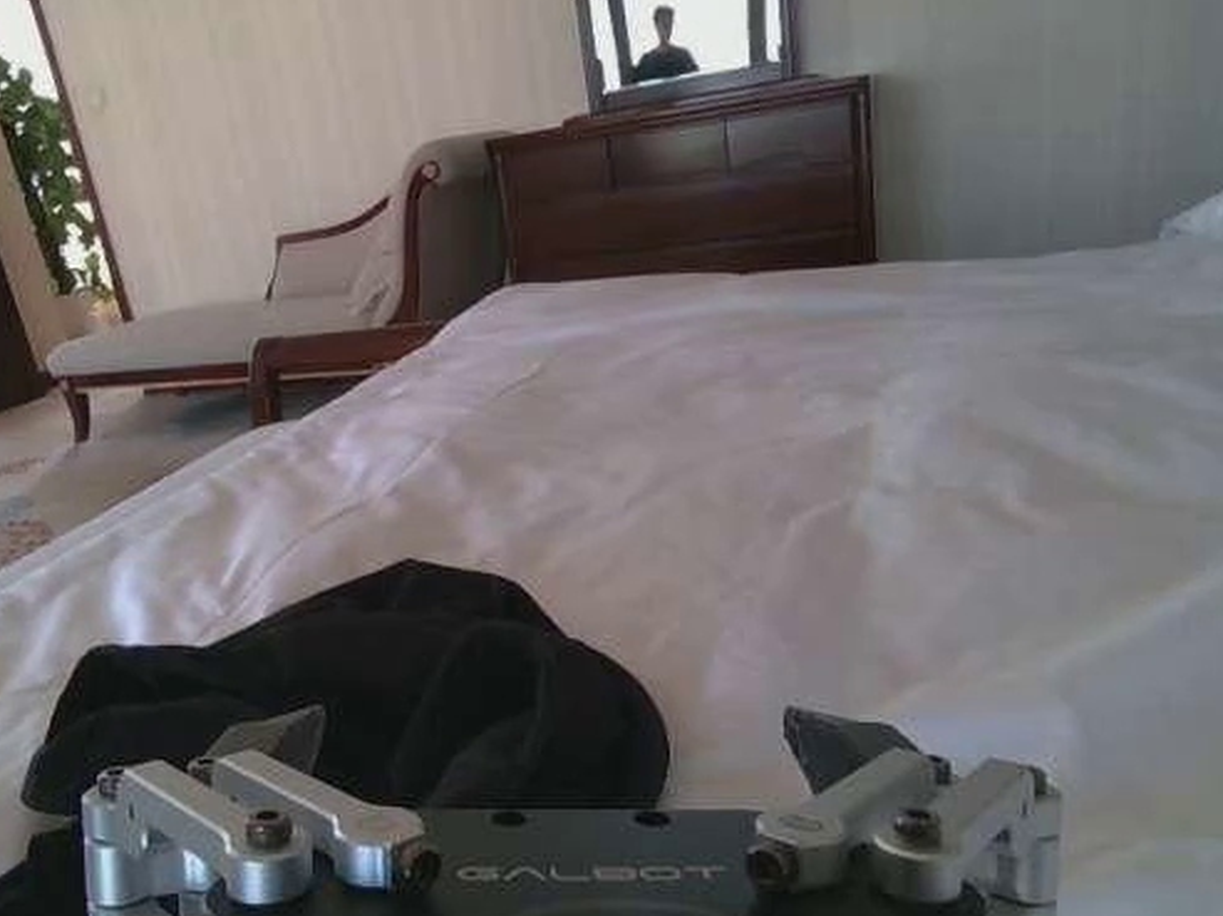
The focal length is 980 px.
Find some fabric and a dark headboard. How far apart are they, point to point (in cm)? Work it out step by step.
Fabric: pixel (986, 507), depth ≈ 60.5 cm
Dark headboard: pixel (750, 179), depth ≈ 281.6 cm
Difference in the image plane ≈ 102.5 cm
Depth difference = 281.6 − 60.5 = 221.1 cm
Distance = √(difference in the image plane² + depth difference²) = √(102.5² + 221.1²) = 243.7 cm
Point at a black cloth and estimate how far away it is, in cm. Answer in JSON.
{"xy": [457, 693], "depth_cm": 37.5}
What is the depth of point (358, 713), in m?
0.439
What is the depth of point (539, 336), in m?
1.274
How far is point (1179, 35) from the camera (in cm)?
269.6
